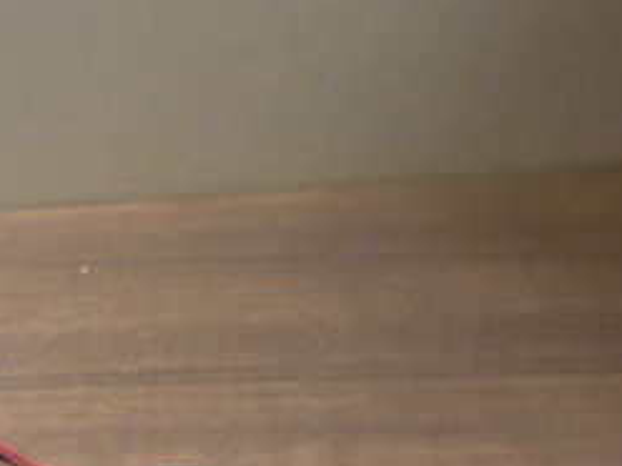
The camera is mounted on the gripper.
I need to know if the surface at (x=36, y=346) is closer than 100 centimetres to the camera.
Yes
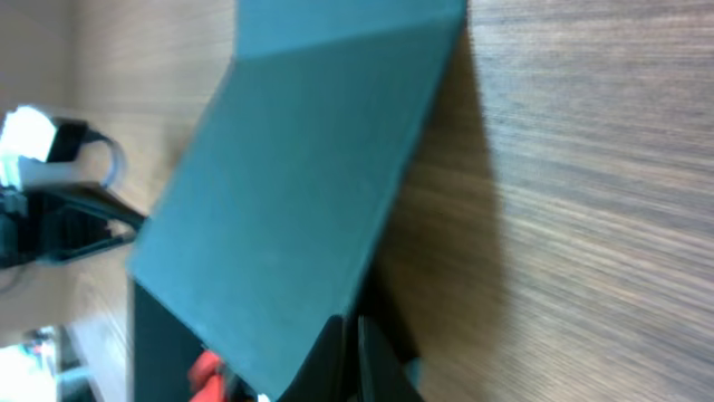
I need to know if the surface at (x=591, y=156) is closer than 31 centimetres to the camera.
Yes
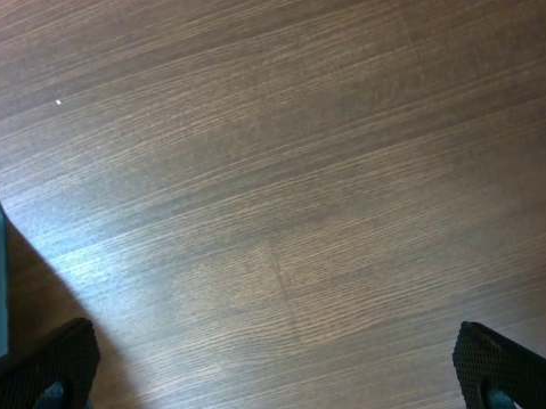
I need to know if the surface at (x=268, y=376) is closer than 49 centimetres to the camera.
Yes
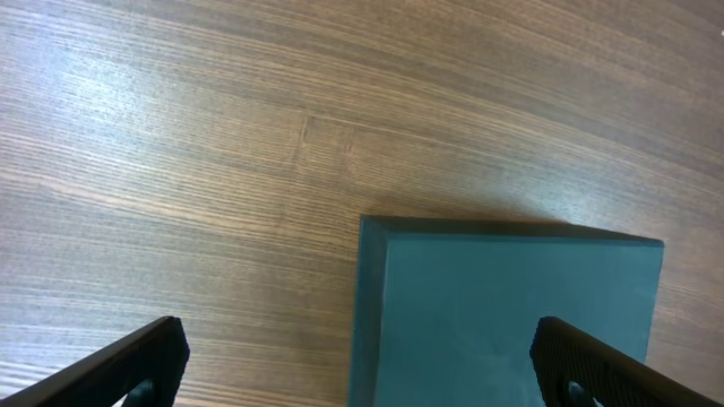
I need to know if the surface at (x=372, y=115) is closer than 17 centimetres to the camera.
No
